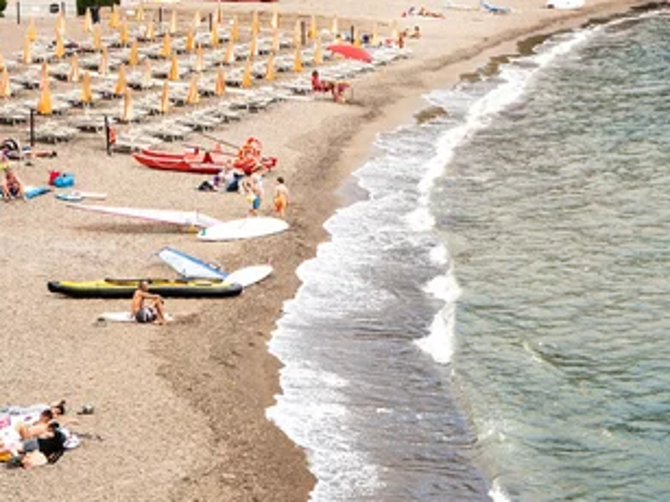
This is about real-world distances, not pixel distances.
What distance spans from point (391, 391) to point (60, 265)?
9216mm

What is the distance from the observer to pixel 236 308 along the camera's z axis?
105 ft

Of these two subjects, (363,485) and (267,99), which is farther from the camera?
(267,99)

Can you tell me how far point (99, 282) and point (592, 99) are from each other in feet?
113

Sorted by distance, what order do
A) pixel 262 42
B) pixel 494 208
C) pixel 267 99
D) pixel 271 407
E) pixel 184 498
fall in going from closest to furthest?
1. pixel 184 498
2. pixel 271 407
3. pixel 494 208
4. pixel 267 99
5. pixel 262 42

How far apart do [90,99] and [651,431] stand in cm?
3038

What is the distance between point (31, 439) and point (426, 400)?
7245 millimetres

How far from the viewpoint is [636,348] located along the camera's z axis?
31270mm

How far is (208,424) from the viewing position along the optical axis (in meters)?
25.7

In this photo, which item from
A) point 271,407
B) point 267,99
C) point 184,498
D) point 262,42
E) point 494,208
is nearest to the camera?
point 184,498

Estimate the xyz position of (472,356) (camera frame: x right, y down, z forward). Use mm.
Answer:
(2574, 1983, 30614)

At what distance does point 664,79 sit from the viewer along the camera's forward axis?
6868 cm

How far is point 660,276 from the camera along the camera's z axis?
1428 inches

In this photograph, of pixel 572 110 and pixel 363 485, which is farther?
pixel 572 110

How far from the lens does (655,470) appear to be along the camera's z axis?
83.9 feet

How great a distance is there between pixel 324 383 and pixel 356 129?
86.6ft

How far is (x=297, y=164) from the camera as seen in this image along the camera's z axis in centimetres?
4699

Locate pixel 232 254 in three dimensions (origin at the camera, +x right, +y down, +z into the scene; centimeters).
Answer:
(-224, 7, 3602)

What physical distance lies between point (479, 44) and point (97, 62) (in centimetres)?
2299

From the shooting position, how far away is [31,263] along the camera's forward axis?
113ft

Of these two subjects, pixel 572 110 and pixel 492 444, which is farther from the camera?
pixel 572 110

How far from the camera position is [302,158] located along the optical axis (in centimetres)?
4808

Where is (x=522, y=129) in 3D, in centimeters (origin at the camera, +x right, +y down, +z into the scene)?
(645, -416, 5590)
